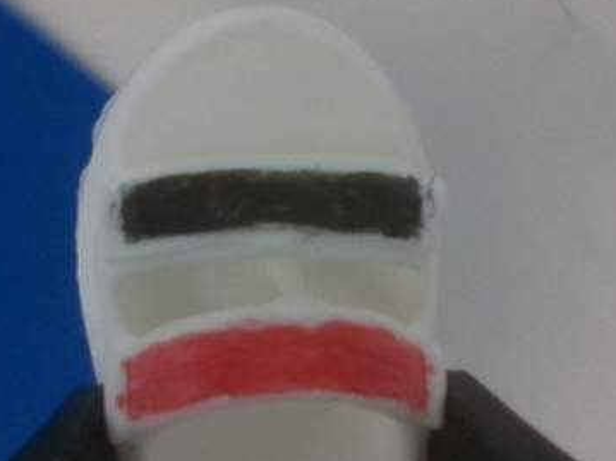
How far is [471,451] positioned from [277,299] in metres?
0.03

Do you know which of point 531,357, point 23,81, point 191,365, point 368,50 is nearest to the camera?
point 191,365

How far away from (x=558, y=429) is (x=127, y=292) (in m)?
0.15

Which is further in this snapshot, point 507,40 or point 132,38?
point 507,40

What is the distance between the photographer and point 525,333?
20.0cm

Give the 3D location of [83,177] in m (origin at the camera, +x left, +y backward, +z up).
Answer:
(0.046, -0.157, 0.011)

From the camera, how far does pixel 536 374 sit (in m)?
0.20

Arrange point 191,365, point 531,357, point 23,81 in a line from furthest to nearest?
1. point 531,357
2. point 23,81
3. point 191,365

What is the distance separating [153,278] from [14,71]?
7.4cm

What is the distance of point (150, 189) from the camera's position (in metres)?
0.10

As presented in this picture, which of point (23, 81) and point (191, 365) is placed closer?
point (191, 365)

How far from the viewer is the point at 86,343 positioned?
166 mm

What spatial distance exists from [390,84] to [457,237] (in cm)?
4.1

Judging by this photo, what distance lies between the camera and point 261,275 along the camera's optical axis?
0.319ft

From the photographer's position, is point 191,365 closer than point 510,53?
Yes

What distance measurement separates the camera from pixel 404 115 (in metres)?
0.18

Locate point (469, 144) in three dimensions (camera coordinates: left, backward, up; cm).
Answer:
(-3.7, -18.3, 2.0)

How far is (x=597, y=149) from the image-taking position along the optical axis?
192mm

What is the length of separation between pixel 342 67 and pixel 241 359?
9.4cm

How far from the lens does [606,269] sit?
0.20 metres

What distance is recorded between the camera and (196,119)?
10.4 centimetres

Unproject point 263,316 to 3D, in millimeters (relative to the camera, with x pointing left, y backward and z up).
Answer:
(5, -94, -10)

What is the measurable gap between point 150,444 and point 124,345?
0.041ft
